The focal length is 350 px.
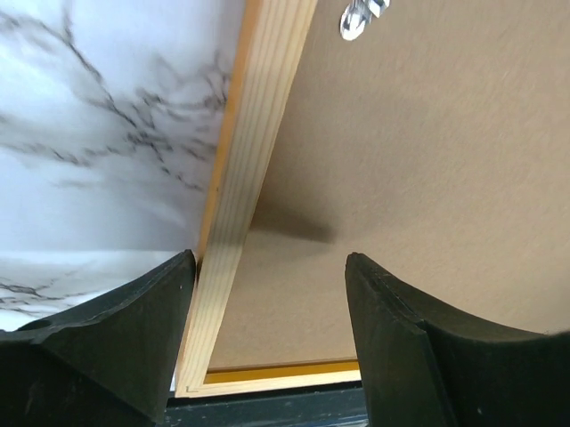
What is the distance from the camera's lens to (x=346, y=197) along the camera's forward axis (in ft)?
0.51

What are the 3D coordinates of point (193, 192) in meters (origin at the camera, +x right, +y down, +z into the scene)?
(-0.037, -0.010, 0.139)

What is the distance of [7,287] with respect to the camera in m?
0.15

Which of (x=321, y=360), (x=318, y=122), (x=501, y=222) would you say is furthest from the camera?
(x=321, y=360)

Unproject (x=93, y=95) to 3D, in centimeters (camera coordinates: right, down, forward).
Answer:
(-6.0, -3.8, 10.8)

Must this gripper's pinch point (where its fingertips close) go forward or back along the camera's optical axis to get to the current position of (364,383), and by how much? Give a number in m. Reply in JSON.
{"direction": "back", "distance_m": 0.033}

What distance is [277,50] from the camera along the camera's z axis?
0.10 meters

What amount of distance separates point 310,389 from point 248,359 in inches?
3.94

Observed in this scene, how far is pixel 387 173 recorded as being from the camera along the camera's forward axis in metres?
0.15

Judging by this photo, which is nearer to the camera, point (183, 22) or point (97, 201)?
point (183, 22)

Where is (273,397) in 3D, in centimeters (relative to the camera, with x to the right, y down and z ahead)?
(-1.1, 14.6, 28.2)

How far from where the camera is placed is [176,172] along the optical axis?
0.13 m

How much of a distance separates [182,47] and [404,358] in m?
0.11

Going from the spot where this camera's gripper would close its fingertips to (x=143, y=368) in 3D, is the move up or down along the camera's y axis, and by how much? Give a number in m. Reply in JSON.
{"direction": "down", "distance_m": 0.022}

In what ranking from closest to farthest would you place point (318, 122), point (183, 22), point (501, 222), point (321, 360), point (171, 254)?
point (183, 22)
point (318, 122)
point (171, 254)
point (501, 222)
point (321, 360)

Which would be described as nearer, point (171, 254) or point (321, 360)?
point (171, 254)

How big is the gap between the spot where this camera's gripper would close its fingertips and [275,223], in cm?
1.8

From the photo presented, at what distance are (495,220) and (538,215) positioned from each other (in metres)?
0.03

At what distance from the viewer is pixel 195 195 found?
0.14m

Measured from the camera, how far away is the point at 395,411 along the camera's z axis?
0.278ft

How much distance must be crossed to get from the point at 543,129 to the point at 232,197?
146mm

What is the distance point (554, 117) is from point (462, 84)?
0.06 metres

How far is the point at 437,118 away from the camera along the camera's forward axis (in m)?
0.14

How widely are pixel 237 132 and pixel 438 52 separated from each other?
7.8 centimetres

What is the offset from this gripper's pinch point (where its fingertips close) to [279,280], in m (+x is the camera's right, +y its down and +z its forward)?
(0.002, 0.014, 0.031)

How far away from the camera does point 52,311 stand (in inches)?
6.35

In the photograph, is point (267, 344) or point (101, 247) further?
point (267, 344)
